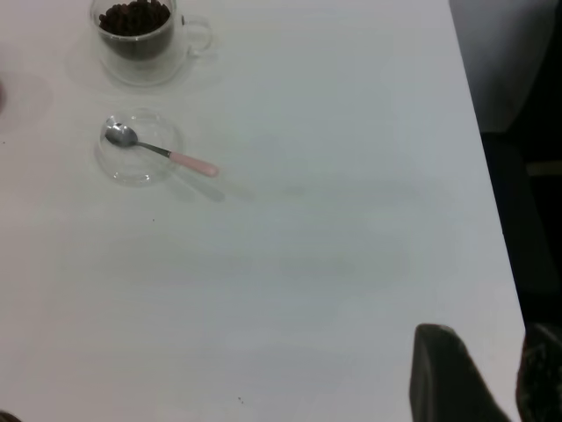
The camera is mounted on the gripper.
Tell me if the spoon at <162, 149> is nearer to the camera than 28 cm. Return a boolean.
False
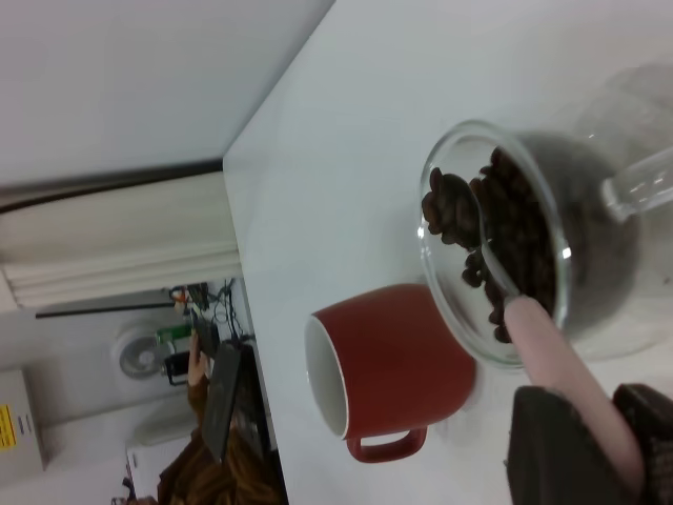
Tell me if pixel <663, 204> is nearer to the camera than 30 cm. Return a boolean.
True
